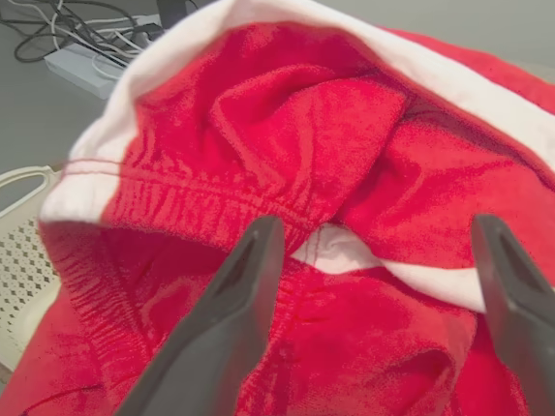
I need to know which of the spot at pixel x=313, y=317 and the spot at pixel x=332, y=46 is farther from the camera. The spot at pixel x=332, y=46
In this image, is the spot at pixel x=506, y=154 over 7 centimetres away from the camera? Yes
how far away is the spot at pixel x=82, y=393 from the camera in this shot Approx. 16.8 centimetres
Tell me how far into the scene the spot at pixel x=165, y=146 sits, measured from the camera. Approx. 14.8 centimetres
Range to the spot at pixel x=389, y=59? Approx. 15.4 centimetres
